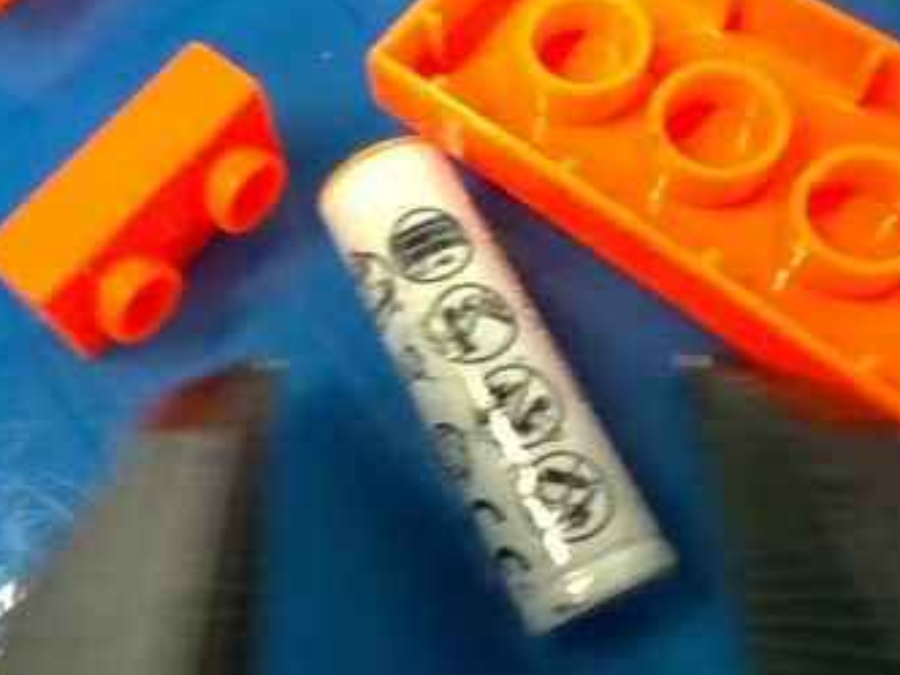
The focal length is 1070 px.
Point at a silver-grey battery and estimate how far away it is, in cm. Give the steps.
Position in the image: (497, 391)
Opposite edges: (370, 147), (606, 602)
Apparent size = √((606 - 370)² + (602 - 147)²) = 513 px
Real size ≈ 5.0 cm
Distance = focal length × real size / apparent size = 1070 × 5.0 / 513 = 10.4 cm
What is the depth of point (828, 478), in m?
0.077
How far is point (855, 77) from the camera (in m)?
0.107
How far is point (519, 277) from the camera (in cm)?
11.4
